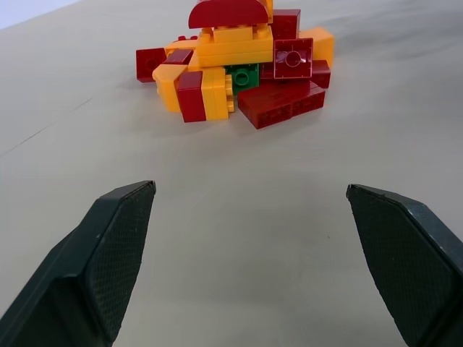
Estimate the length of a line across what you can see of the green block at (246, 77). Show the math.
Actual size ≈ 2.1 cm
Endpoints: (233, 80), (258, 75)
Size in pixels = √((258 - 233)² + (80 - 75)²) = 25 px
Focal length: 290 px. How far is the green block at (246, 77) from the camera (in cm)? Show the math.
Depth = focal length · actual size / size in pixels = 290 · 2.1 / 25 = 24.4 cm
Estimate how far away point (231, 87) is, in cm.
23.8
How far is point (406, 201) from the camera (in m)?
0.076
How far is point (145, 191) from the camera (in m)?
0.092
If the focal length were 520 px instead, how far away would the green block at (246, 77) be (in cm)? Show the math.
Depth = focal length · actual size / size in pixels = 520 · 2.1 / 25 = 43.7 cm
